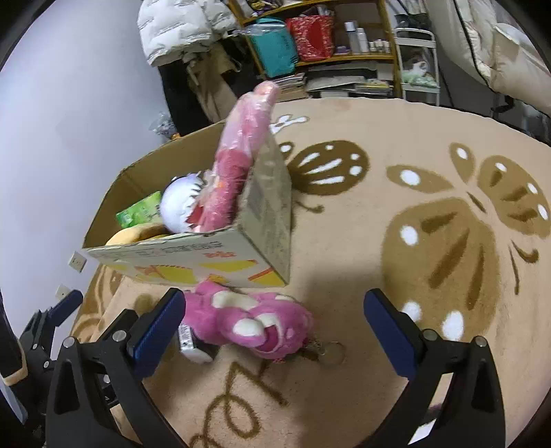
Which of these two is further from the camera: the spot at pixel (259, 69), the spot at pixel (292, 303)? The spot at pixel (259, 69)
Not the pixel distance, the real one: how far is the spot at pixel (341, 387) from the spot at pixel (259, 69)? Roughly 48.2 in
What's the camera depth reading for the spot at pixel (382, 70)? Roughly 29.1 in
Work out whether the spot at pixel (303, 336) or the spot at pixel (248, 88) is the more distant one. The spot at pixel (248, 88)
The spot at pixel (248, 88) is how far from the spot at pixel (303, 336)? Roughly 49.5 in
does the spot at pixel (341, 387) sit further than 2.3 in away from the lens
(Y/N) Y
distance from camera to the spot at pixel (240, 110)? Roughly 5.5 in
